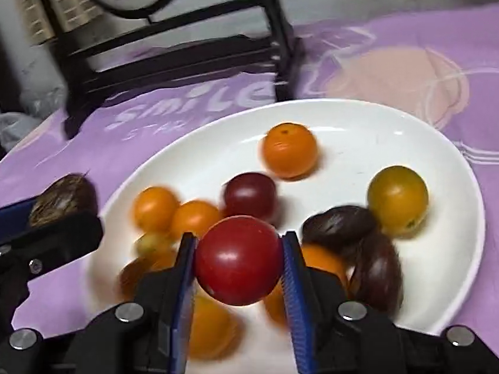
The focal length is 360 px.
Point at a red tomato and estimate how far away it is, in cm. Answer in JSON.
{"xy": [238, 260], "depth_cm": 10.5}
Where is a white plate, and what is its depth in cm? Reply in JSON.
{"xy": [362, 137], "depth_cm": 28.1}
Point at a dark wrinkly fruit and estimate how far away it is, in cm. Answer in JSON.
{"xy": [375, 283], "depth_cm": 14.4}
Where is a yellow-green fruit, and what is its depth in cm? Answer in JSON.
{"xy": [398, 196], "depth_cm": 18.7}
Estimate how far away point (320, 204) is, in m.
0.245
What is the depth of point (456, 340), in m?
0.063
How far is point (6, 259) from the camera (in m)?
0.098
